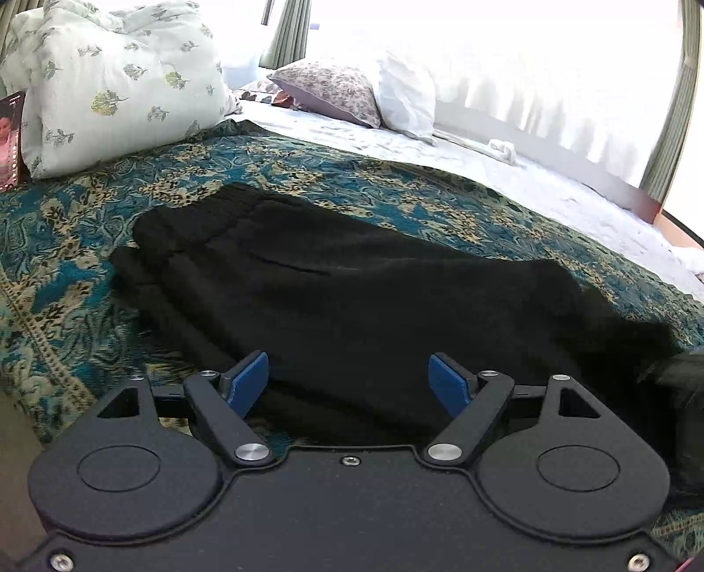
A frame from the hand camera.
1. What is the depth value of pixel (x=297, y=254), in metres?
0.246 m
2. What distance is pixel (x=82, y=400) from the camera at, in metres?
0.116 m
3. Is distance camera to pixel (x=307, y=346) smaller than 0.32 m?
yes
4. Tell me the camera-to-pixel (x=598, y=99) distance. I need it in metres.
1.174 m
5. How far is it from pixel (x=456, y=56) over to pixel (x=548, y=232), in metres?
1.326 m
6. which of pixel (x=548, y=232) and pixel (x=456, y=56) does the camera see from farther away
pixel (x=456, y=56)
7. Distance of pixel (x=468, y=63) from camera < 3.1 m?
yes
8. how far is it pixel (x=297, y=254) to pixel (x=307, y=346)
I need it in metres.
0.091 m
